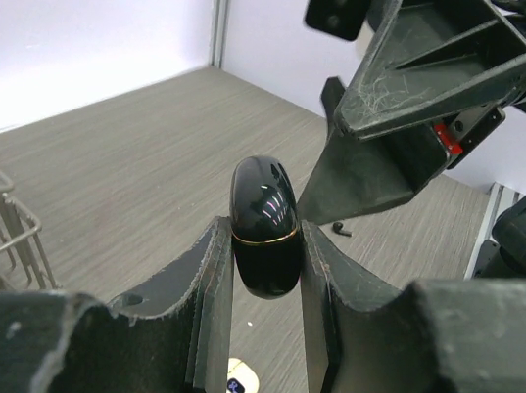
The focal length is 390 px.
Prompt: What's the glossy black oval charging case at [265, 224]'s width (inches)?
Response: That'd be about 0.9 in.

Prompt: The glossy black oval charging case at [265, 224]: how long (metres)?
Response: Looks like 0.051 m.

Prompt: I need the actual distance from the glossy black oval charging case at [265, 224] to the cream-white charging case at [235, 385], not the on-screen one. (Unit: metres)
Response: About 0.287 m.

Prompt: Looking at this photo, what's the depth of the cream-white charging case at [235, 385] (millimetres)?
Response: Roughly 349 mm from the viewpoint.

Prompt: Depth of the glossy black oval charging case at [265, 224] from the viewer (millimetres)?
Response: Its depth is about 122 mm.

